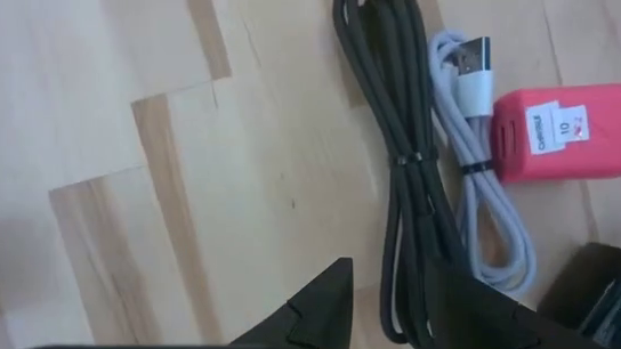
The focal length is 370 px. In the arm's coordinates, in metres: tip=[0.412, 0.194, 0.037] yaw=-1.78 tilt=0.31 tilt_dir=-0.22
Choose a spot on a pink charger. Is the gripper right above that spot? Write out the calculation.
Pink charger: at (563, 127)
Where the gripper would land: (382, 252)
Error right in the image: about 0.059 m
Error up in the image: about 0.045 m
Image right, in the arm's axes = (cos(yaw), sin(yaw)) = (cos(-1.78), sin(-1.78)) = (-0.208, -0.978)
Image up, in the arm's axes = (-sin(yaw), cos(yaw)) = (0.978, -0.208)
Move = error right * image right + error up * image up = 0.059 * (-0.208, -0.978) + 0.045 * (0.978, -0.208) = (0.032, -0.067) m
New position = tip + move = (0.412, 0.194) + (0.032, -0.067) = (0.444, 0.127) m
Length of the move = sqrt(0.032^2 + (-0.067)^2) = 0.074 m
Lined up (within 0.02 m)? 0.074 >= 0.02, so no
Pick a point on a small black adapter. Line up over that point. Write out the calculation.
Small black adapter: at (617, 298)
Where the gripper would land: (382, 252)
Error right in the image: about 0.082 m
Error up in the image: about -0.014 m
Image right, in the arm's axes = (cos(yaw), sin(yaw)) = (cos(-1.78), sin(-1.78)) = (-0.208, -0.978)
Image up, in the arm's axes = (-sin(yaw), cos(yaw)) = (0.978, -0.208)
Move = error right * image right + error up * image up = 0.082 * (-0.208, -0.978) + (-0.014) * (0.978, -0.208) = (-0.031, -0.077) m
New position = tip + move = (0.412, 0.194) + (-0.031, -0.077) = (0.381, 0.117) m
Length of the move = sqrt((-0.031)^2 + (-0.077)^2) = 0.083 m
Lined up before moving (within 0.02 m)? 0.083 >= 0.02, so no
